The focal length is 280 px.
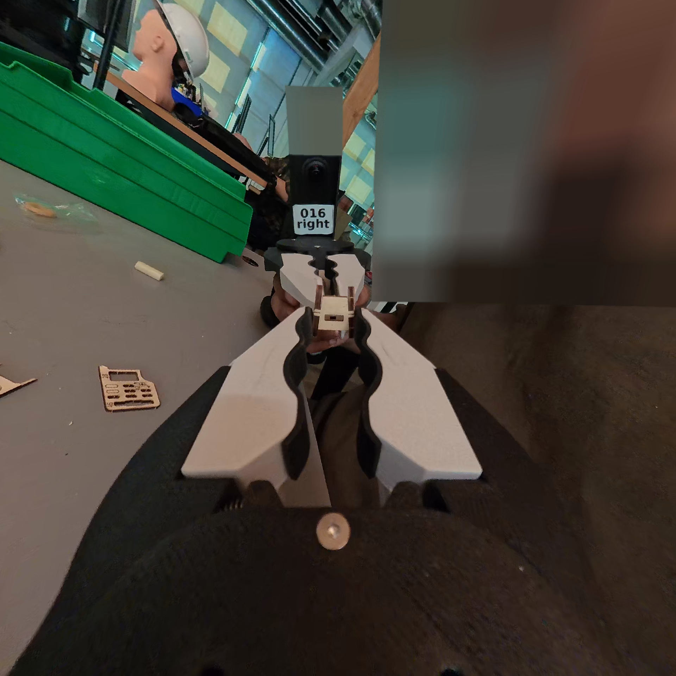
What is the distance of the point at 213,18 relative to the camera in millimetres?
4610

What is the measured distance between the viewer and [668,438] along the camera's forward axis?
13.1 centimetres

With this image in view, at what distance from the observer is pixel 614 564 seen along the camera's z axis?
12.8 centimetres

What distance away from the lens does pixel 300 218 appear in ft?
0.900

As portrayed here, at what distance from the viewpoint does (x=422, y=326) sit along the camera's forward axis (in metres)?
0.296

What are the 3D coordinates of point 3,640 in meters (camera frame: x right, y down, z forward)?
(-0.107, 0.097, 0.091)

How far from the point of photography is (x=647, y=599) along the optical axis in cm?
11.8

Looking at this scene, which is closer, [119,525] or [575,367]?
[119,525]

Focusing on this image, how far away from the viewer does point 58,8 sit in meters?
1.994

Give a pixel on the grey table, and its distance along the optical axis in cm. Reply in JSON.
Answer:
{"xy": [73, 329], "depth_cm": 19.8}

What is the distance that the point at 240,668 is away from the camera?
37 mm

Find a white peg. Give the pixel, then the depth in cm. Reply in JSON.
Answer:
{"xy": [149, 271], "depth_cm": 29.9}

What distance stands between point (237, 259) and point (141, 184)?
176mm

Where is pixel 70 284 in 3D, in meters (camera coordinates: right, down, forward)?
(-0.216, -0.043, 0.229)

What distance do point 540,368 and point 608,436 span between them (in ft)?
0.166

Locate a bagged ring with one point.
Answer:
(40,210)

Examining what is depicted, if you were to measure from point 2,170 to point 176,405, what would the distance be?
0.346 m

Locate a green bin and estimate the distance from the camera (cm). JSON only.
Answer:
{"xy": [110, 157], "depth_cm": 33.3}

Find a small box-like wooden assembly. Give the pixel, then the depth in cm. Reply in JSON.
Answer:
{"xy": [331, 316], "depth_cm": 13.5}

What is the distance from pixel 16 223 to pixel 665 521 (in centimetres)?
47.5

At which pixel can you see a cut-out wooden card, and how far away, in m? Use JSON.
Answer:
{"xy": [128, 389], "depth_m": 0.183}

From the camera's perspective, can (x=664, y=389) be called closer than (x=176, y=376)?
Yes

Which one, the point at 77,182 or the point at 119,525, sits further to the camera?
the point at 77,182
